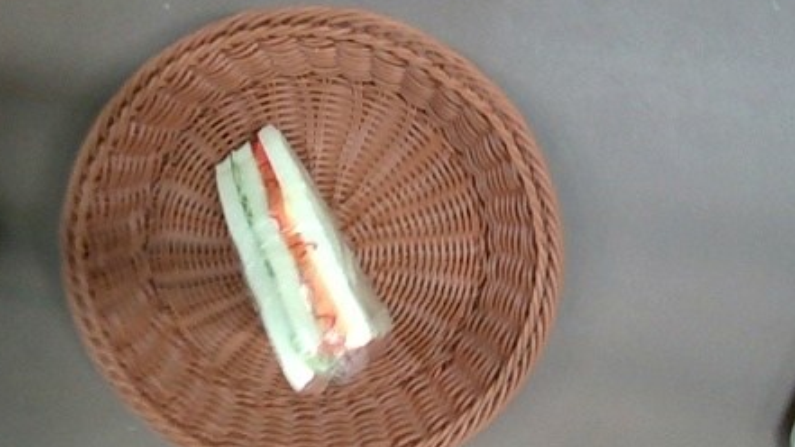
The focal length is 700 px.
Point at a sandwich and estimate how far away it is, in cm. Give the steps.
Location: (294, 258)
Edges: (247, 285), (340, 232)
Apparent size = √((340 - 247)² + (285 - 232)²) = 107 px
Real size ≈ 5.6 cm
Distance from the camera = focal length × real size / apparent size = 700 × 5.6 / 107 = 36.6 cm
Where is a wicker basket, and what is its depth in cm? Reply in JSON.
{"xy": [471, 323], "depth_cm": 45.9}
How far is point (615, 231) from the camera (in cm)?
45.9
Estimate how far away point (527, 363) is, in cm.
42.2
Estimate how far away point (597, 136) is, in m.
0.443
